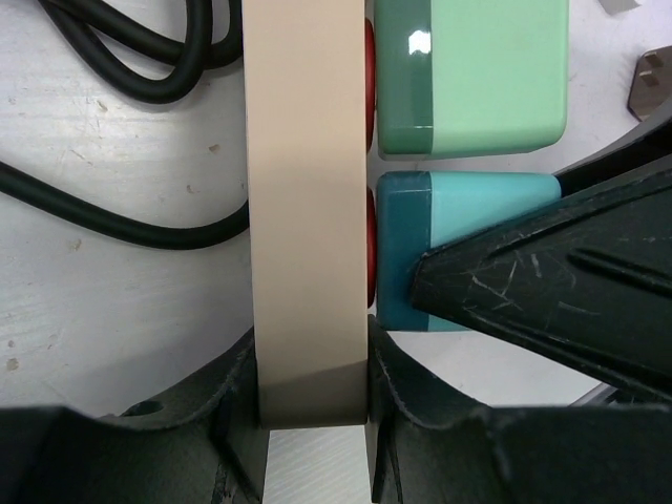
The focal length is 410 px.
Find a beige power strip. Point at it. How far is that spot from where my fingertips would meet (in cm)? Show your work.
Where the fingertips would meet: pixel (320, 323), depth ≈ 14.8 cm
Beige power strip: pixel (305, 46), depth ≈ 9.2 cm
Forward = object depth - fingertip depth = 9.2 - 14.8 = -5.6 cm
Right of the fingertips ≈ 0.0 cm
Down from the fingertips ≈ -7.2 cm
Straight-line distance = √(forward² + right² + down²) = √((-5.6)² + 0.0² + (-7.2)²) = 9.1 cm
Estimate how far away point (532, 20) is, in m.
0.092
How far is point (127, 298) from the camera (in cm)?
12.4
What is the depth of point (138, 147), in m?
0.121
